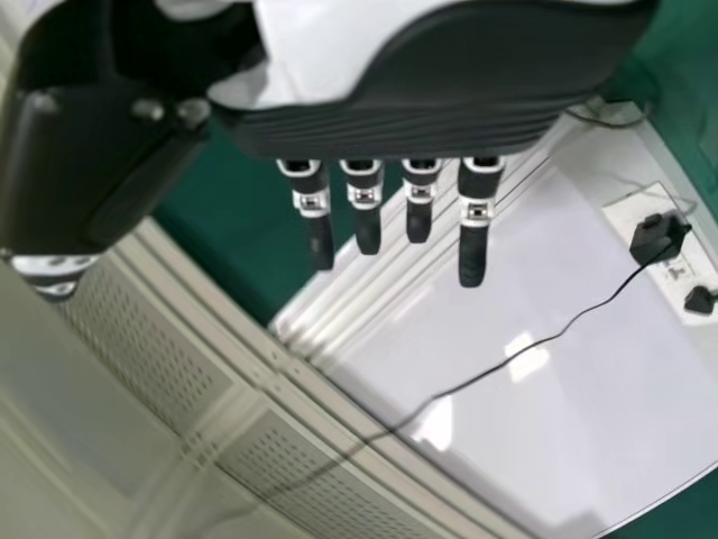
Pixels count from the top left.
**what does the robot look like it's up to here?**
maybe reaching over a white surface with plugs

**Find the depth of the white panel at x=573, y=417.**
599mm

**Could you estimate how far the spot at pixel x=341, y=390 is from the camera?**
677mm

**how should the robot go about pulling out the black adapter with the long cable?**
grip the adapter's body firmly and pull it straight out, without tugging on the cable.

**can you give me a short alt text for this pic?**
black robot hand above a white surface with a cable

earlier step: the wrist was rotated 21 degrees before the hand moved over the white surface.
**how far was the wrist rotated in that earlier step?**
the wrist was rotated 21 degrees.

